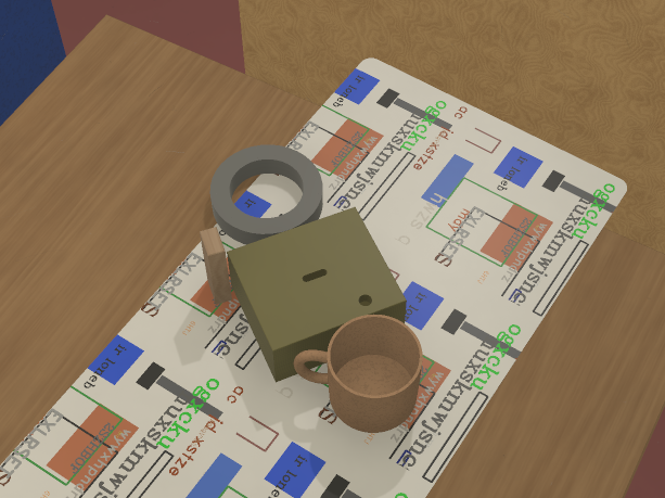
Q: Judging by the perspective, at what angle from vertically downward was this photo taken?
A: 34°
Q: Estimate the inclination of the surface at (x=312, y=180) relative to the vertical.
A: 90°
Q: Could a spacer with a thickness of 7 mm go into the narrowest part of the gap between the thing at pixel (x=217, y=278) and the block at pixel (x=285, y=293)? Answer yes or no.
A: No
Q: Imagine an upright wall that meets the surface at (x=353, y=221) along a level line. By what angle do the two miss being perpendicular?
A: 0°
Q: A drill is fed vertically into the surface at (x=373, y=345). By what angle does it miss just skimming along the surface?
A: 2°
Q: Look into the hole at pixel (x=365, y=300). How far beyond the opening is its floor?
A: 11 mm
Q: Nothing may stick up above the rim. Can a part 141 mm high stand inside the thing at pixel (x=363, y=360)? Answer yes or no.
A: No
